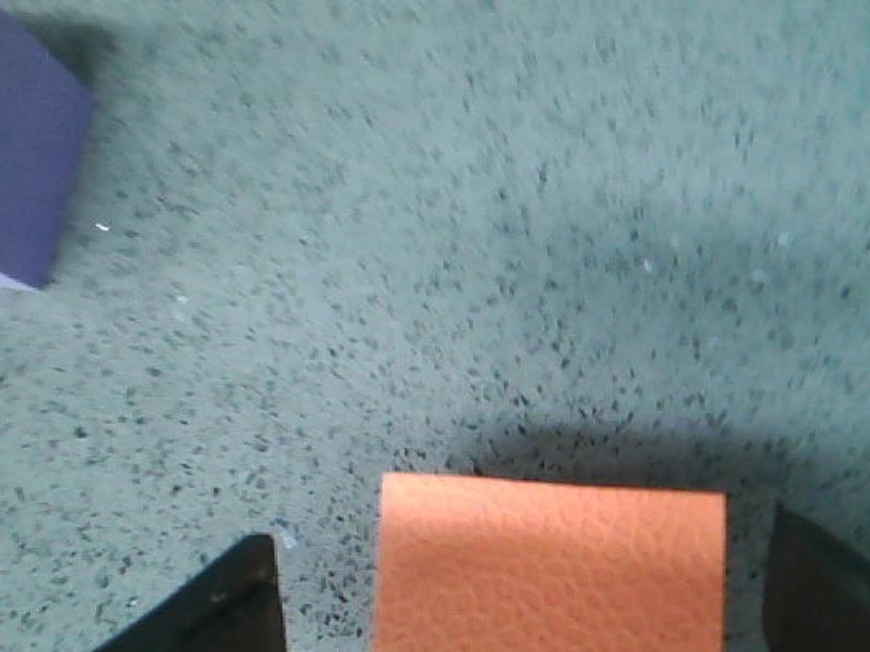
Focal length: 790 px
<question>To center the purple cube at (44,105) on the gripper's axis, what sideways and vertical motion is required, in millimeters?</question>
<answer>124 to the left, then 62 up</answer>
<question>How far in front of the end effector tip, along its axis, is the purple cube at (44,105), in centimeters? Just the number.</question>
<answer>12</answer>
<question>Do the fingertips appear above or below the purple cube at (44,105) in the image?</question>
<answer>below</answer>
